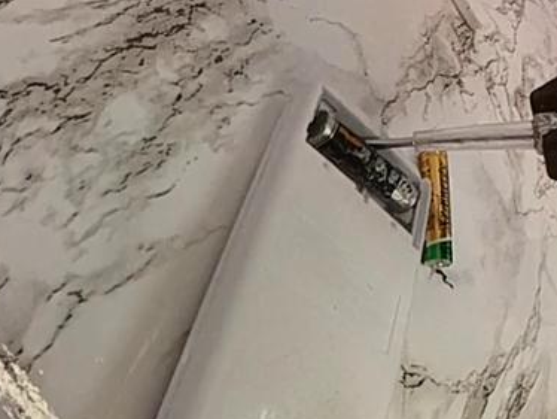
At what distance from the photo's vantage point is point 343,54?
17.1 centimetres

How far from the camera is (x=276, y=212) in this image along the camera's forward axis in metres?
0.116

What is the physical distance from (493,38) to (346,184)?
0.631ft

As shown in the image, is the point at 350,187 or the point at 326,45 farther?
the point at 326,45

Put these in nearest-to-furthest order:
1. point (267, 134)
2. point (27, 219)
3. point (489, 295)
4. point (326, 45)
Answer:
1. point (27, 219)
2. point (267, 134)
3. point (326, 45)
4. point (489, 295)

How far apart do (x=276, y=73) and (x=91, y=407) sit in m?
0.105

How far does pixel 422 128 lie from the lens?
189 mm

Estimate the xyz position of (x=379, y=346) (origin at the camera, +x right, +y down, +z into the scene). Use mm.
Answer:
(26, 34, 123)

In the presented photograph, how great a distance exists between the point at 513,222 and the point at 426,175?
0.076 m

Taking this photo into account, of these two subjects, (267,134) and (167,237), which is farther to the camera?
(267,134)

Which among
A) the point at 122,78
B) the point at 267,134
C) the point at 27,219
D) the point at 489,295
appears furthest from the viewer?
the point at 489,295

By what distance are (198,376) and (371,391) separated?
0.154ft

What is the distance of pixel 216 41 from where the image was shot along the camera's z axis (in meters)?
0.137

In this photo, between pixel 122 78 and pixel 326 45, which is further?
pixel 326 45

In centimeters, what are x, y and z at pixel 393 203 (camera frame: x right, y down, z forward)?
(3.4, -0.2, 14.7)

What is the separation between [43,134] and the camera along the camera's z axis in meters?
0.101

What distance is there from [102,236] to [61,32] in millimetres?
52

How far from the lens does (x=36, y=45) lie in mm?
105

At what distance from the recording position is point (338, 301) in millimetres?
119

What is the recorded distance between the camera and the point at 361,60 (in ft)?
0.577

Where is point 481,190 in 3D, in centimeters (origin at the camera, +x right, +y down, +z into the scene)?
(8.8, -1.0, 20.7)

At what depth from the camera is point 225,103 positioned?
0.134m

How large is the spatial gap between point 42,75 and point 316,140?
0.234 ft
